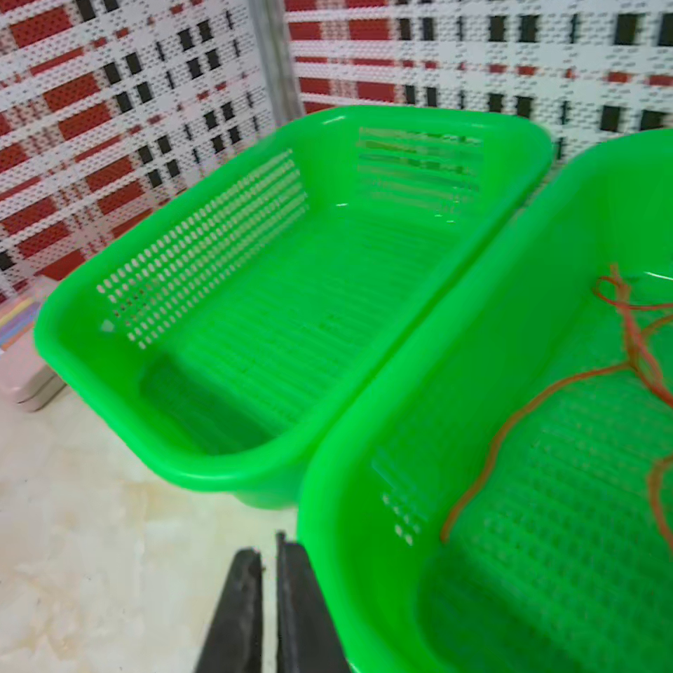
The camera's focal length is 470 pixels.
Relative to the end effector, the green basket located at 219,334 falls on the left.
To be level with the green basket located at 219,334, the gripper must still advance 12.6 in.
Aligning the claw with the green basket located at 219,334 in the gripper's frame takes 1.6 in to the left and 4.7 in down.
